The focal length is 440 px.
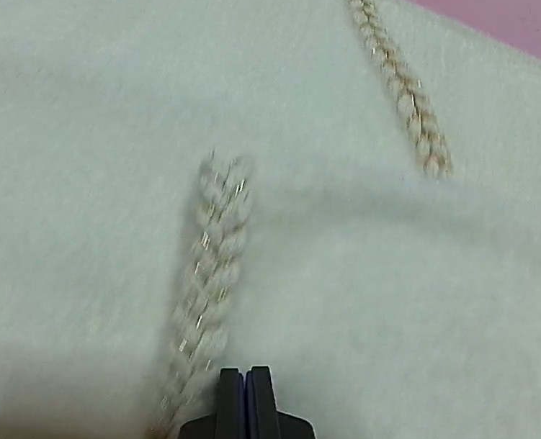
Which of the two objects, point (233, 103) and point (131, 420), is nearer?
point (131, 420)

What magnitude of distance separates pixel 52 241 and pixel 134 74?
0.066 m

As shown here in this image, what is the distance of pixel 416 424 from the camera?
0.376 ft

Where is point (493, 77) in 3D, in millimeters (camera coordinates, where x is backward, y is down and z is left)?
(-162, -61, -93)

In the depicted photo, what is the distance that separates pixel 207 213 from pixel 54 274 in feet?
0.162

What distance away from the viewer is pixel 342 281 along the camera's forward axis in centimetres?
12.8

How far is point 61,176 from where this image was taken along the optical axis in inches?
5.13

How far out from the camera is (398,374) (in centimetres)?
11.9

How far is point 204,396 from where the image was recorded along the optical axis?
0.111 metres

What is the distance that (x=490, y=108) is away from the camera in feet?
0.510

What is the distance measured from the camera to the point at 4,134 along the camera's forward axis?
0.135 metres

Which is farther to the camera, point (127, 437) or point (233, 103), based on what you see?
point (233, 103)

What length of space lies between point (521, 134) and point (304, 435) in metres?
0.138

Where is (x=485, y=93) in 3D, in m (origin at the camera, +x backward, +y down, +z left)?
(-0.158, -0.052, -0.086)

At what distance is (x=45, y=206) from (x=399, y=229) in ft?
0.362

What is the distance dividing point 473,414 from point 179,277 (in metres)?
0.099

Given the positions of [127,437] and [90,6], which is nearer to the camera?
[127,437]

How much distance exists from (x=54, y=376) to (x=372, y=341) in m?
0.093

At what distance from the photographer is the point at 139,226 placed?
0.127m

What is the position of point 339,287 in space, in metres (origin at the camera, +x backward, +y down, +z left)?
(-0.127, 0.020, -0.020)

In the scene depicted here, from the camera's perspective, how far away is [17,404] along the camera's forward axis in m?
0.106
